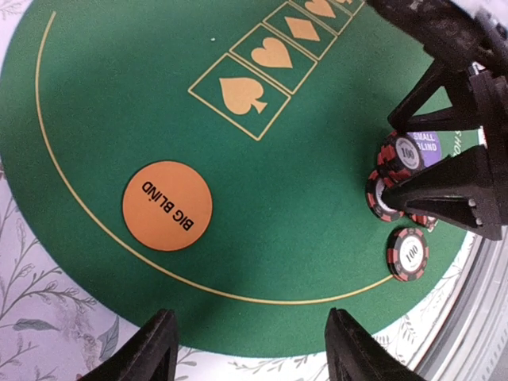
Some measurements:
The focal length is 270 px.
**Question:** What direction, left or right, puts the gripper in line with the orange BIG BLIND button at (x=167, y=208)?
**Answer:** Left.

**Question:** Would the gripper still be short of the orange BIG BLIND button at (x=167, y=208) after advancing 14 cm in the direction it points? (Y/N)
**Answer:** N.

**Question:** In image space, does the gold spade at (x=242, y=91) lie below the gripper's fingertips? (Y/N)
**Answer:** N.

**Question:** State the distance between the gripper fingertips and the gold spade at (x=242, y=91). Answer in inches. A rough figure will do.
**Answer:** 5 in.

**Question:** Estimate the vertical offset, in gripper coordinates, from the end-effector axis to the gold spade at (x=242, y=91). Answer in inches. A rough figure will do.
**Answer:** Up by 3 in.

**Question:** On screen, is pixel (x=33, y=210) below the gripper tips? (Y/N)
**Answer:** N.

